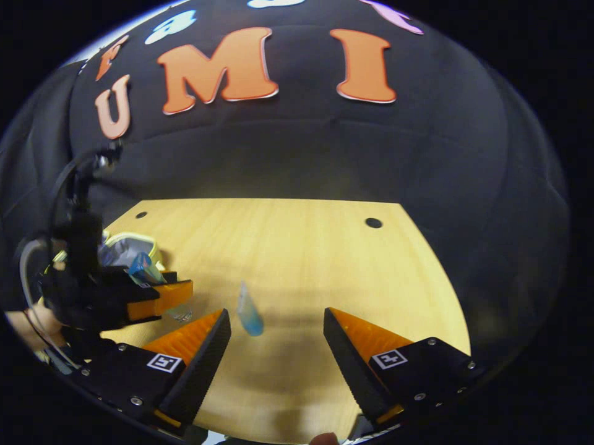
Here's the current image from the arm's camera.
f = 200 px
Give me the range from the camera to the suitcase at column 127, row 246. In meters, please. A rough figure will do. About 0.40 meters.
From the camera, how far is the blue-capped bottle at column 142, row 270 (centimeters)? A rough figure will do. That's 16 centimeters.
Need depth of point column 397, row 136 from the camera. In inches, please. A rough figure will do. I'd say 18 inches.
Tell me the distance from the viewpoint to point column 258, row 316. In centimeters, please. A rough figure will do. 29 centimeters, roughly.
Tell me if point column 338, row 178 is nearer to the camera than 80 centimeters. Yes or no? Yes
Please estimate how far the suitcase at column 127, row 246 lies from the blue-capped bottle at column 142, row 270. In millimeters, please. About 377 millimeters, straight-line.
